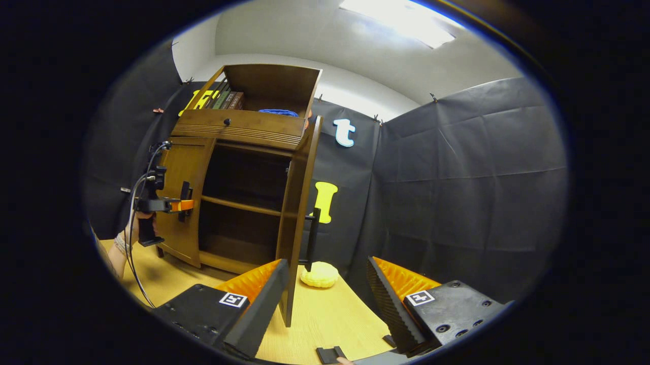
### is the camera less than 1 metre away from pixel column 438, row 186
Yes.

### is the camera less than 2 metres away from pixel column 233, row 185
Yes.

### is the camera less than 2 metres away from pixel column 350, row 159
Yes.

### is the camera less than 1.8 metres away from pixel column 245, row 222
Yes.

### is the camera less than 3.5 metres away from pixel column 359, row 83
Yes.

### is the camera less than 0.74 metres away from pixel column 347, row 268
No.

